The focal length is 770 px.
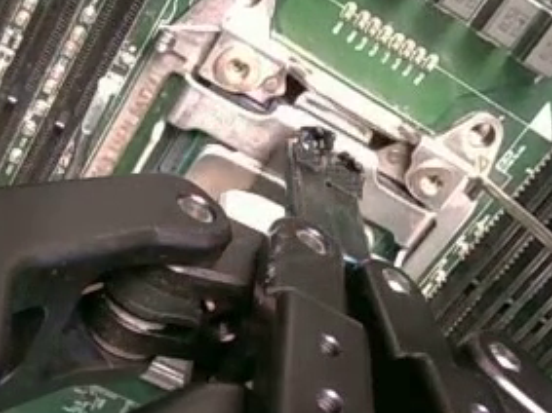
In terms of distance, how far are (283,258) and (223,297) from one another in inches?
0.42

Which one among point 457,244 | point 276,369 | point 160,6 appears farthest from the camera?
point 457,244

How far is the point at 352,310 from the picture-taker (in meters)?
0.122

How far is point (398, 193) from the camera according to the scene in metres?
0.160

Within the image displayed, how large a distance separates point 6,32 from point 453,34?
85 millimetres

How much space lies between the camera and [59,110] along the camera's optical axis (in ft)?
0.500

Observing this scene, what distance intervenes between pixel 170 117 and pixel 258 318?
5.9 centimetres

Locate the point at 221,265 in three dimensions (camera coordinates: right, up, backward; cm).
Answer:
(-0.8, -0.9, -11.5)

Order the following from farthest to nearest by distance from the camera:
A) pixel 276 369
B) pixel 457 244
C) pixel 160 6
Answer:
pixel 457 244
pixel 160 6
pixel 276 369

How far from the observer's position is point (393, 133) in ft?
0.497

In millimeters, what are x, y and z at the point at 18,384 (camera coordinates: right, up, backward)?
(-32, -23, -95)

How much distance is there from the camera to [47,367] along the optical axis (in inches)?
3.97

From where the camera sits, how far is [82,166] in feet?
0.520

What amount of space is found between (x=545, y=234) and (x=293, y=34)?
5.9 centimetres

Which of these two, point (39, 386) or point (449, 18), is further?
point (449, 18)

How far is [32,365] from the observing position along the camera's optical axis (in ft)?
0.318

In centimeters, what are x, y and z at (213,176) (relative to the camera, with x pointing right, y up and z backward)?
(-1.3, 0.6, -15.6)

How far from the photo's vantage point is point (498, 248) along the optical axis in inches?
6.77

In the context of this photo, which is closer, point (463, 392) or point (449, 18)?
point (463, 392)

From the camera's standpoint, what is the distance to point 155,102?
15.3 centimetres

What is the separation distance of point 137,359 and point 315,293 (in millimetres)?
27
